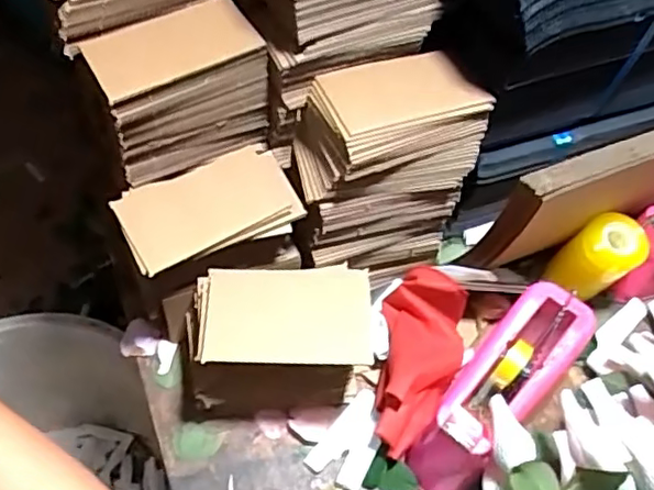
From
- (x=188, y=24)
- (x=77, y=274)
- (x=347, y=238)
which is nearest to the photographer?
(x=188, y=24)

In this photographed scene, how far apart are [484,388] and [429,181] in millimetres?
190

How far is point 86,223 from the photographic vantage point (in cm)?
167.8

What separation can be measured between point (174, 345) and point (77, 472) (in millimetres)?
294

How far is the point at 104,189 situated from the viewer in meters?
1.74

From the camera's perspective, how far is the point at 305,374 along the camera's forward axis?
0.55m

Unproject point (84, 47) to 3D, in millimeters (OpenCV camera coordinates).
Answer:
(-207, -168, 541)

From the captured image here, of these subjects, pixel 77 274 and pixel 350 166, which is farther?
pixel 77 274

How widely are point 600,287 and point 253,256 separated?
1.195ft

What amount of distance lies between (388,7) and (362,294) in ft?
0.82

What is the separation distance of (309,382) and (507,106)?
0.31m

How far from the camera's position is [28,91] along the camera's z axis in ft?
6.57

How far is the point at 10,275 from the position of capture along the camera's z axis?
166.4 cm

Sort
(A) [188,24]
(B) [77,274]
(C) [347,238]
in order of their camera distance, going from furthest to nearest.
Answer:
(B) [77,274] > (C) [347,238] > (A) [188,24]

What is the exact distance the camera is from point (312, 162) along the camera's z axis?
590 millimetres

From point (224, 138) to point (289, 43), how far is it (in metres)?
0.11

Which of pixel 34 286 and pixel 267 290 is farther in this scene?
pixel 34 286

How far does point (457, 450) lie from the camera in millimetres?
569

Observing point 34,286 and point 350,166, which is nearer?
point 350,166

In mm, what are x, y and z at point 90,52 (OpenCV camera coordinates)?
(-200, -163, 536)

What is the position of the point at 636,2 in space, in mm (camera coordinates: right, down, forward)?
(248, -194, 525)

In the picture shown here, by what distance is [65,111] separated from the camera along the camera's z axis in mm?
1914

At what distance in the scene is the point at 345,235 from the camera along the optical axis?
61.8cm
